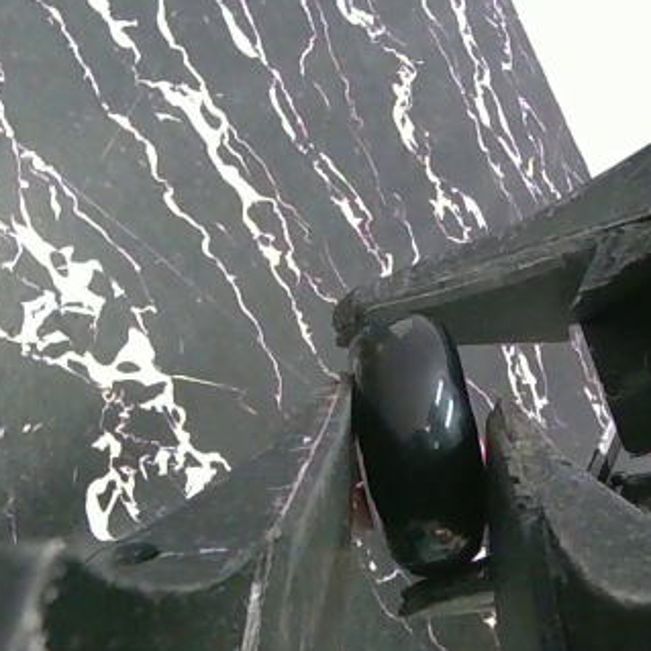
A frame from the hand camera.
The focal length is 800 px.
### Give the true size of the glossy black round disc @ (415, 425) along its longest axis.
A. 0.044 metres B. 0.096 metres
A

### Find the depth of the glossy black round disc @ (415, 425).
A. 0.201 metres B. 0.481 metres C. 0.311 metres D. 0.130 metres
D

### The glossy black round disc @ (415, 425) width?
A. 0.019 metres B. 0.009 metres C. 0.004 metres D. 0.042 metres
A

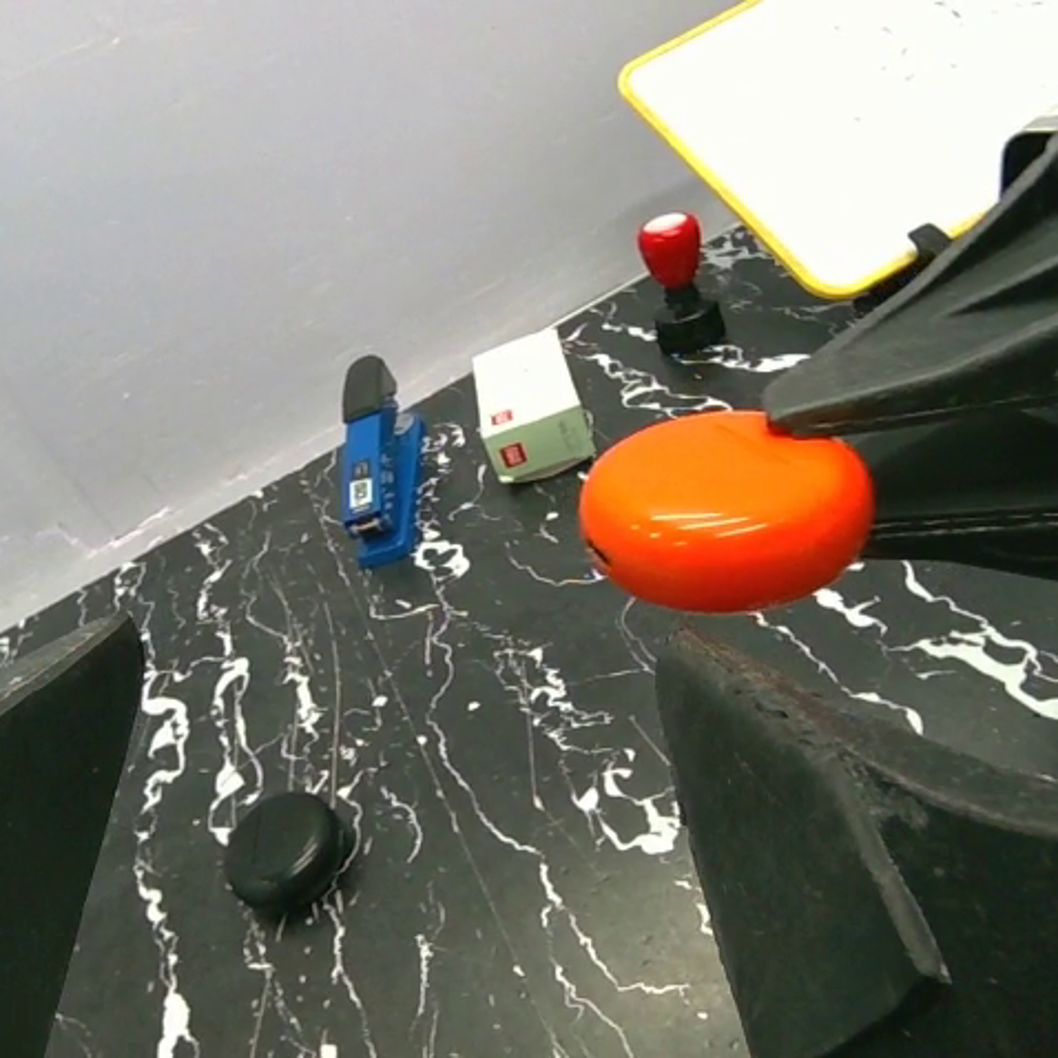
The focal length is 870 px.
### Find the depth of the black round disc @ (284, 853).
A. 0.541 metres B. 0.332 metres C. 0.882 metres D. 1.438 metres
B

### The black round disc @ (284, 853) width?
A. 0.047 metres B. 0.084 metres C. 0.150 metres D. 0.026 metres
A

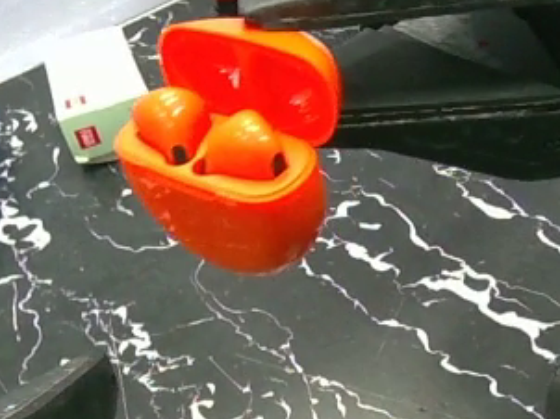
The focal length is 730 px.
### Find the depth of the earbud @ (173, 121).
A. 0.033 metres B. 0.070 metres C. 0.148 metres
C

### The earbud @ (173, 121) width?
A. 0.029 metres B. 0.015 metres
B

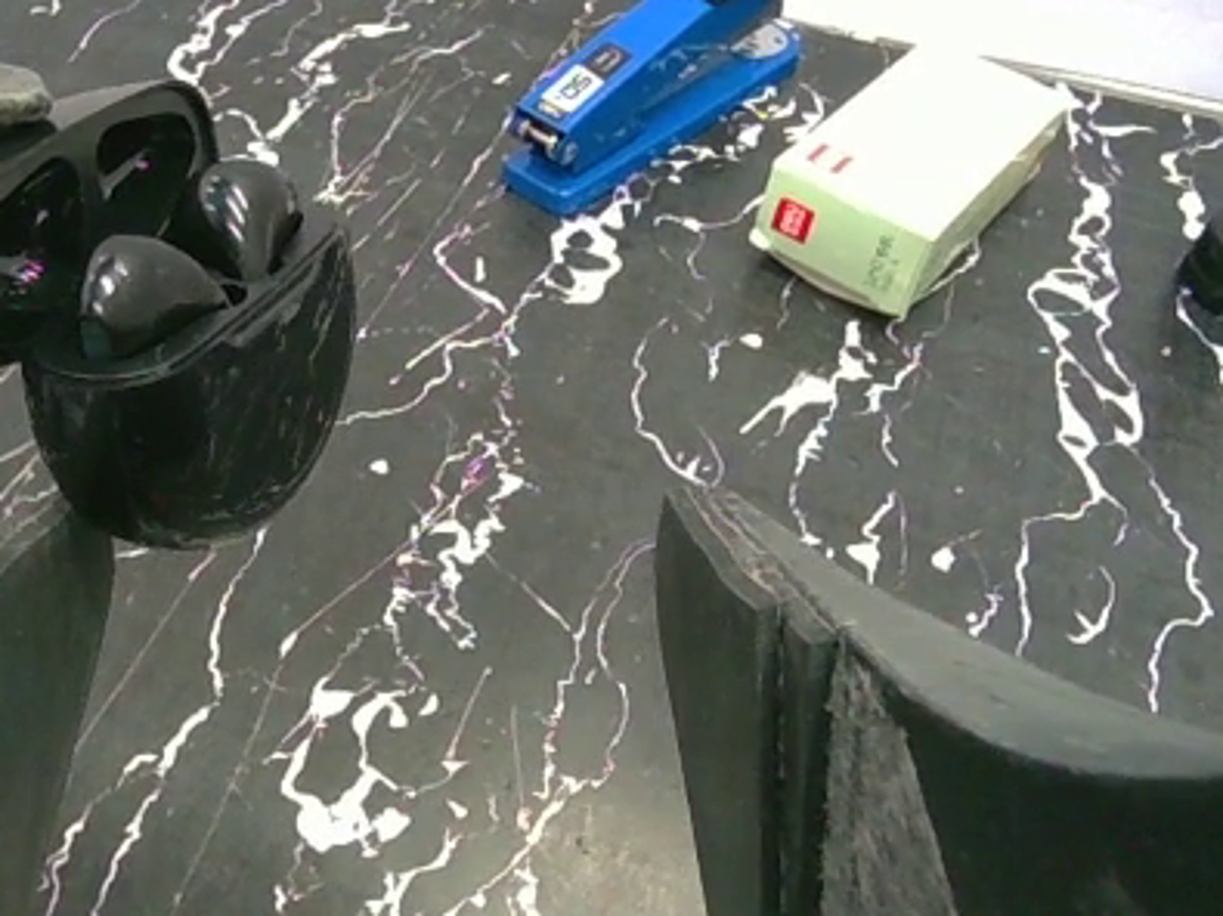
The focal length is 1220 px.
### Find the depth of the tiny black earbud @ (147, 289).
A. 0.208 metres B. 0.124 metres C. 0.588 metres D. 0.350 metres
B

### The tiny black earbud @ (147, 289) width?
0.013 metres

